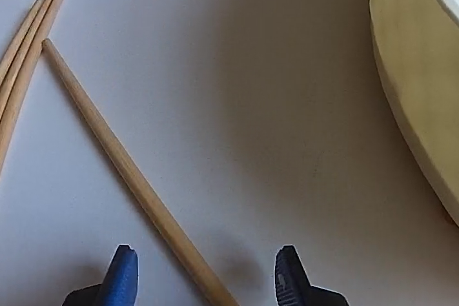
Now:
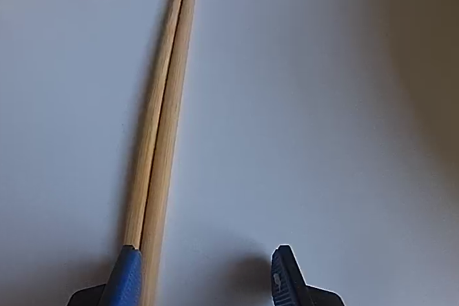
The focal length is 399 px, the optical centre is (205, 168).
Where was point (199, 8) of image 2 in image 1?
[58, 25]
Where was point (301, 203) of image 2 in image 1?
[100, 200]
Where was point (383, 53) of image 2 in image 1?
[210, 64]
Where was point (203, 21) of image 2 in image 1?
[57, 37]
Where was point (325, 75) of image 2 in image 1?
[148, 85]
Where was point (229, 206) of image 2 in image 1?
[41, 200]
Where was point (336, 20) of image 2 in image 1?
[173, 34]
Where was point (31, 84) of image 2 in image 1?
out of view
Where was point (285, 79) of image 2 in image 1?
[111, 88]
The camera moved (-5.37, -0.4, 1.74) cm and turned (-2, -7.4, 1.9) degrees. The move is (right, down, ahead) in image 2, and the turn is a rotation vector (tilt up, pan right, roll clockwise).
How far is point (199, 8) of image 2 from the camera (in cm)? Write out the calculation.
Same point in image 1: (58, 25)
Lens distortion: too large to triangulate
Estimated depth ≈ 18.5 cm
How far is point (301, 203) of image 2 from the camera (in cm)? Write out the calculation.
Same point in image 1: (100, 200)
Lens distortion: small
With the camera's turn undone = (100, 200) rotated by (2, 7.4, -1.9) degrees = (155, 188)
Disparity in x = 155 − 301 = -146 px
Pixels from centre = 155 − 205 = -50 px
Depth = (focal length × move right − pixels from centre × move ahead) ÷ disparity = (399 × (-5.37) − (-50) × 1.74) ÷ (-146) = (-2142.63 − (-87)) ÷ (-146) = -2055.63 ÷ (-146) = 14.1 cm
